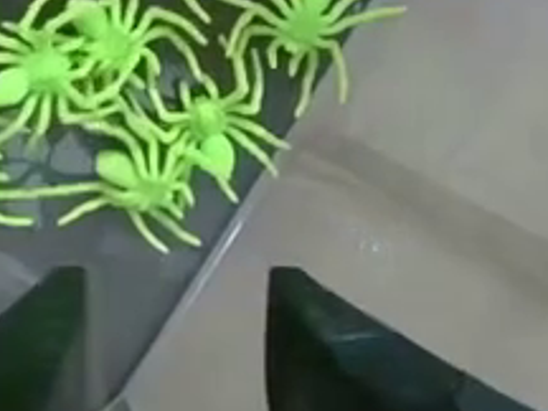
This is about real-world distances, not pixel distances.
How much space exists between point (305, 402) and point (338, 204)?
0.10 meters

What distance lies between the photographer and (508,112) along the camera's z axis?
7.36 inches

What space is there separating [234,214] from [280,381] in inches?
3.11

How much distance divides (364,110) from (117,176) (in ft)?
0.17

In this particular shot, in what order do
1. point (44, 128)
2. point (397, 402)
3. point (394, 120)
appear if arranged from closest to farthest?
1. point (397, 402)
2. point (44, 128)
3. point (394, 120)

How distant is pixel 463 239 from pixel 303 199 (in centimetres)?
4.1

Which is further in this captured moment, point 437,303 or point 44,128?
point 437,303

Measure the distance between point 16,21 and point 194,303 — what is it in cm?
7.5

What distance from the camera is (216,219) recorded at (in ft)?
0.57

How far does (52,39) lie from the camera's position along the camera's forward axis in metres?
0.14

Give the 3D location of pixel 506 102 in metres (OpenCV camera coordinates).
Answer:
(0.048, -0.022, 0.186)

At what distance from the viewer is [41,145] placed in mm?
150

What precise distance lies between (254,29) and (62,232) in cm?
5.5

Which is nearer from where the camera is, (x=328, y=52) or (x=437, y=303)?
(x=328, y=52)

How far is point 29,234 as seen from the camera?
6.26 inches

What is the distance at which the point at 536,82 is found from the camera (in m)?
0.19

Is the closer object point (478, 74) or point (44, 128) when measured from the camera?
point (44, 128)

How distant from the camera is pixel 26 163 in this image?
15.1 centimetres

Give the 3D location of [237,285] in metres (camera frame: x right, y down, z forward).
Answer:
(-0.009, 0.018, 0.185)

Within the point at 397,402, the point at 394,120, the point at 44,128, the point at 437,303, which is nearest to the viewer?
the point at 397,402

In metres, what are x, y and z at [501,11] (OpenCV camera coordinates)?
(0.044, -0.039, 0.176)

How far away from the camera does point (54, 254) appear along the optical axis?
0.16m

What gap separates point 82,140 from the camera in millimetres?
153
